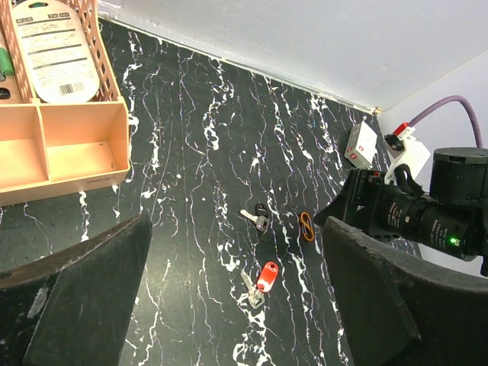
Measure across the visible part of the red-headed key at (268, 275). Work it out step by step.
Real size: about 4.8 cm
Edges: (261, 291), (274, 263)
Size in pixels = sqrt((274 - 261)^2 + (291 - 263)^2) = 31 px
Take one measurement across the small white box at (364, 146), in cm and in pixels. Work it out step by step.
Real size: about 6.8 cm
Edges: (348, 141), (376, 150)
Size in pixels = sqrt((376 - 348)^2 + (150 - 141)^2) = 29 px
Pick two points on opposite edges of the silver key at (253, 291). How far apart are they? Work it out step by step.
Real size: about 4.6 cm
Edges: (246, 274), (259, 306)
Size in pixels = sqrt((259 - 246)^2 + (306 - 274)^2) = 35 px
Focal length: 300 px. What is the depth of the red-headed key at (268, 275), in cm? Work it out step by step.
Distance from the camera = focal length * real size / size in pixels = 300 * 4.8 / 31 = 46.5 cm
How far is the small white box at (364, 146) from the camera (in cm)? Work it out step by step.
Distance from the camera = focal length * real size / size in pixels = 300 * 6.8 / 29 = 70.3 cm
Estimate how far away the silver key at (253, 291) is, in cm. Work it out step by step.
Distance from the camera = focal length * real size / size in pixels = 300 * 4.6 / 35 = 39.4 cm
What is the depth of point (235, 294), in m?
0.41
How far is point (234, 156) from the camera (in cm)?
50.1
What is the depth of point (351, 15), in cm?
56.5
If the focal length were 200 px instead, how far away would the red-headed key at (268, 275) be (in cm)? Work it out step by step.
Distance from the camera = focal length * real size / size in pixels = 200 * 4.8 / 31 = 31.0 cm
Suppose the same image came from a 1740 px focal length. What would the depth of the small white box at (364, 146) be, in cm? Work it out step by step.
Distance from the camera = focal length * real size / size in pixels = 1740 * 6.8 / 29 = 408.0 cm
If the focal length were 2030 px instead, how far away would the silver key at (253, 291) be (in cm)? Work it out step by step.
Distance from the camera = focal length * real size / size in pixels = 2030 * 4.6 / 35 = 266.8 cm
